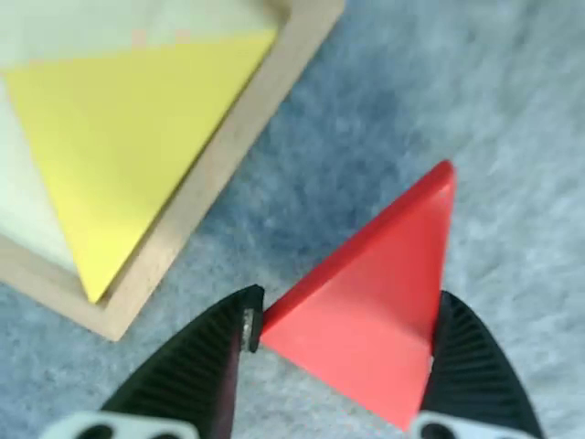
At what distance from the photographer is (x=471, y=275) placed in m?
0.138

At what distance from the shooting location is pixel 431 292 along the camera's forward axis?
0.104m

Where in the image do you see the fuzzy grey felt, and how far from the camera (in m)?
(438, 91), 0.115 m

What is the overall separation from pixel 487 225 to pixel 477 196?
11mm

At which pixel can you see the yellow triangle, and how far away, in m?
(119,128), 0.109 m

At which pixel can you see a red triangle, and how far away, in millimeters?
(369,301), 106 millimeters

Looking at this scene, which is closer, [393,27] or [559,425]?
[393,27]

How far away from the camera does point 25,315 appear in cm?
14.2

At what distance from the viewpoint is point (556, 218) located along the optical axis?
0.426ft

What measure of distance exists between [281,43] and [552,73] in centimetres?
7.5

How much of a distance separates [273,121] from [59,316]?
0.330 feet

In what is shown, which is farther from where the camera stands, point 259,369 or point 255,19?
point 259,369

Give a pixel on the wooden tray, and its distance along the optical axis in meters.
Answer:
(229,155), 0.113 meters

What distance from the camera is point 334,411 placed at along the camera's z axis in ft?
0.521

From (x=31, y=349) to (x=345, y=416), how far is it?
118 millimetres

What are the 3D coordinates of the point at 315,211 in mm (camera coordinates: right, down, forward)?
(4, -3, 129)

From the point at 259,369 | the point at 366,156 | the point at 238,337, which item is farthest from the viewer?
the point at 259,369

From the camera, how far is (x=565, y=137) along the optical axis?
12.0cm

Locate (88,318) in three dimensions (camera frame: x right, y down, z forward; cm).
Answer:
(-6.9, 3.2, 13.2)

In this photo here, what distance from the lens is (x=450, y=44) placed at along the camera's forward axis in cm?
11.1

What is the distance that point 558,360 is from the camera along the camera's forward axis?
15.1cm
